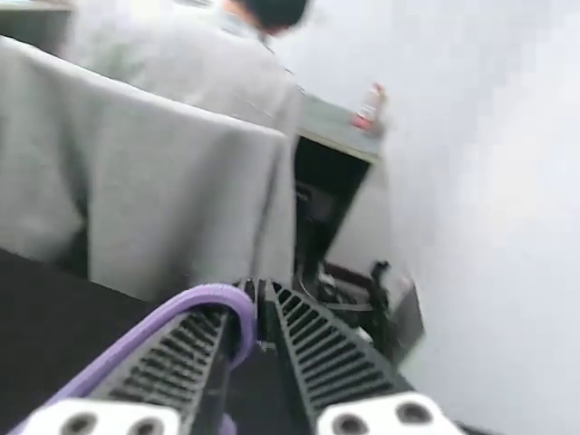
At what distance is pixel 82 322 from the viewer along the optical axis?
0.510 metres

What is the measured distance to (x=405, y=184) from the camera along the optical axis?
1750 mm

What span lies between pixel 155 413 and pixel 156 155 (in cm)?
59.7

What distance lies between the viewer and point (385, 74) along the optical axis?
1.694 m

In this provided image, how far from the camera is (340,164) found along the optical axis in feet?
6.022

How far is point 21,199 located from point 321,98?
1393 mm

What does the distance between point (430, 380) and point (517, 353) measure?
0.354 metres

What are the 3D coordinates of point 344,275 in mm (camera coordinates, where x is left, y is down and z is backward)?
(-297, 300, -1970)

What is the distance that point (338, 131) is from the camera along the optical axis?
1.640m

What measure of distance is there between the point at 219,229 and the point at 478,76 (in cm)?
129.4

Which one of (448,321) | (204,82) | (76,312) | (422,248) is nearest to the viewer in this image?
(76,312)

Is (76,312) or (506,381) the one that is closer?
(76,312)

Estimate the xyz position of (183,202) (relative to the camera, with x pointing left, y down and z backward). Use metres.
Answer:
(0.165, -0.017, -0.675)

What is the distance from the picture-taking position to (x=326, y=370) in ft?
0.302

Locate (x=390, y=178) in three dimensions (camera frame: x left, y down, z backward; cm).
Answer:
(-46.4, -14.8, -177.3)

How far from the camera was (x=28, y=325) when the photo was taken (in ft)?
1.601

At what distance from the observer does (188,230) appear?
72.4 centimetres

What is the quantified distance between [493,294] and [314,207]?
42.20 inches

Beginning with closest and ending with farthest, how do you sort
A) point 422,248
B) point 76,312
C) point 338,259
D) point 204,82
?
point 76,312 < point 204,82 < point 422,248 < point 338,259

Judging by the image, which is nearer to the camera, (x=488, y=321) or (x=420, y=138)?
(x=488, y=321)

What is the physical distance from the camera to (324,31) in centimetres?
173.8

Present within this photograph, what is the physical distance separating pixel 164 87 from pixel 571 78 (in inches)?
40.32

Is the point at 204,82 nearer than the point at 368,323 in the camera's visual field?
Yes
